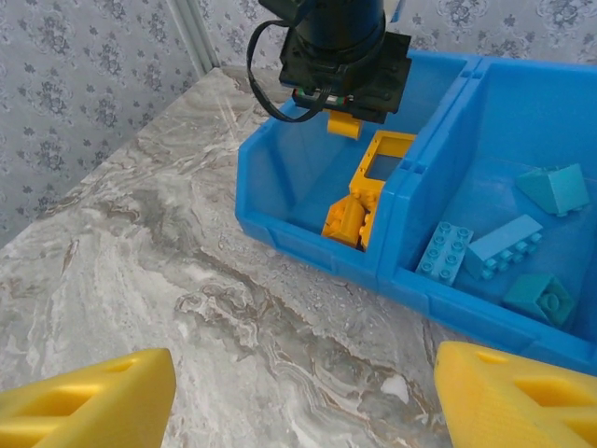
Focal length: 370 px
(1) Nudging the light blue brick @ 502,247 sideways with fingers on its right side in the camera's view: toward the gripper or away from the gripper?
Solution: toward the gripper
(2) A card covers exactly one half of the image, left or right. Which half must it be if the light blue brick @ 502,247 is hidden?
Solution: right
(3) Before grasping, the arm should get the blue bin @ 492,119 into the image centre. Should the camera yaw left or right?
Solution: right
(4) If this photo were printed mirror-reversed across a two-page spread, which page would the blue bin @ 492,119 be on, left or right?
Solution: left
